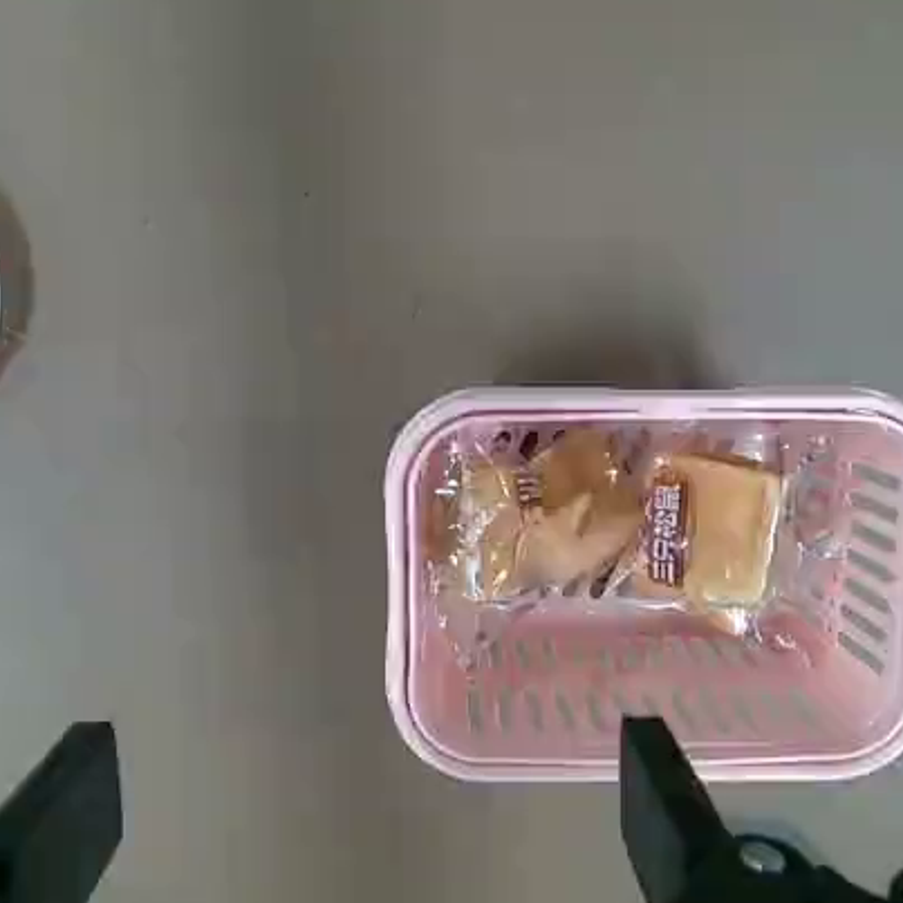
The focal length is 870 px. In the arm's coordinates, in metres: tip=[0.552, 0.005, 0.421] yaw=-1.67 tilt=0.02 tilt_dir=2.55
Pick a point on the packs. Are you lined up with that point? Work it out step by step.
Packs: pixel (612, 532)
Where the gripper would land: (413, 460)
Offset right in the picture: about 0.116 m
Offset up in the picture: about -0.062 m
Picture right, in the arm's axes = (cos(yaw), sin(yaw)) = (cos(-1.67), sin(-1.67)) = (-0.099, -0.995)
Picture up, in the arm's axes = (-sin(yaw), cos(yaw)) = (0.995, -0.099)
Move = offset right * picture right + offset up * picture up = 0.116 * (-0.099, -0.995) + (-0.062) * (0.995, -0.099) = (-0.073, -0.109) m
Target = tip + move = (0.552, 0.005) + (-0.073, -0.109) = (0.479, -0.104) m
Distance to move = sqrt((-0.073)^2 + (-0.109)^2) = 0.131 m
Lined up (within 0.02 m)? 0.131 >= 0.02, so no
